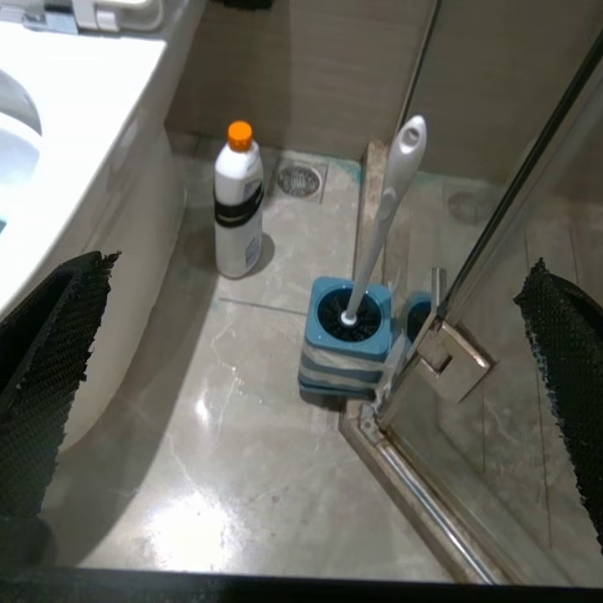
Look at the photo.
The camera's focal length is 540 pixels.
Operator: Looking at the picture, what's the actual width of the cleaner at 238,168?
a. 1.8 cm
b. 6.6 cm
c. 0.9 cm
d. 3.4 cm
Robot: b
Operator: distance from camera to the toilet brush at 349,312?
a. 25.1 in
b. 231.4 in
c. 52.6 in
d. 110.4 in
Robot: a
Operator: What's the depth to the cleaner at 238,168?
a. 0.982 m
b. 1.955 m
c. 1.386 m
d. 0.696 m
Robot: d
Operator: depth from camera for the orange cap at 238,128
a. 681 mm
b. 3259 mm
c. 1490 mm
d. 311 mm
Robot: a
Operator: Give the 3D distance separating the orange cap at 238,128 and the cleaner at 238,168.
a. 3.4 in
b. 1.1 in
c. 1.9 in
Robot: c
